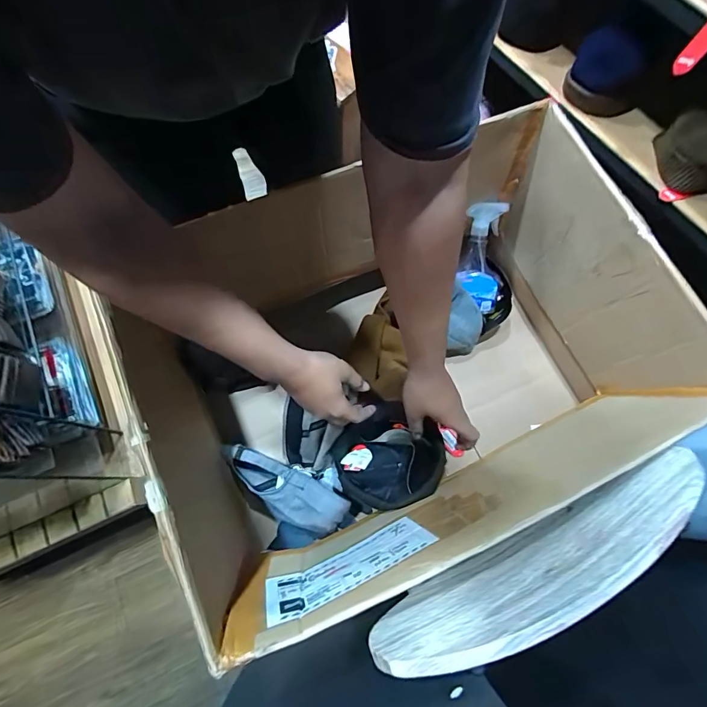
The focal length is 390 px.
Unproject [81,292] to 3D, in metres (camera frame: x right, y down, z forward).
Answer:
(-0.868, -0.195, 1.273)

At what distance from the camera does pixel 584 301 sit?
66.7cm

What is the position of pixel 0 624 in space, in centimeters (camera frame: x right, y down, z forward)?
(-95.9, 73.8, 107.8)

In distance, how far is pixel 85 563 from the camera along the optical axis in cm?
111.5

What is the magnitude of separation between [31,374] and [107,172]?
75.6 centimetres

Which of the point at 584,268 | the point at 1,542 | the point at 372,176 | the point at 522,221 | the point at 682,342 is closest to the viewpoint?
the point at 372,176

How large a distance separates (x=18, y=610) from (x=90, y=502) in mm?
432

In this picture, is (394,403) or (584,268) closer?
(584,268)

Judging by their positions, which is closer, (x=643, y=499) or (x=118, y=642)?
(x=643, y=499)

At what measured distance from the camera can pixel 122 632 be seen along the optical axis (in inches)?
42.40

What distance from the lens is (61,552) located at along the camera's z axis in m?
1.167

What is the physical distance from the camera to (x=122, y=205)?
0.358m

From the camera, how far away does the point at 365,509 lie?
2.380 feet

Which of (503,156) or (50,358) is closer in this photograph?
(503,156)

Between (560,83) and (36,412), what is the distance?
133.7 cm

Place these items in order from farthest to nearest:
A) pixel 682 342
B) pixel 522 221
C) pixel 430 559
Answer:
pixel 522 221 → pixel 682 342 → pixel 430 559

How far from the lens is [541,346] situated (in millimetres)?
842

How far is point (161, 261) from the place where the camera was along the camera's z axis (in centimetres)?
38.1

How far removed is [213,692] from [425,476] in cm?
89.0

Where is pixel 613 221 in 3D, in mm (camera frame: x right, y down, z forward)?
(379, -191, 568)

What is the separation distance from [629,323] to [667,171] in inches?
16.30

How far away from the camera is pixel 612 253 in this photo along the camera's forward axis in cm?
58.2

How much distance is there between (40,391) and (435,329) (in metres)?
0.908
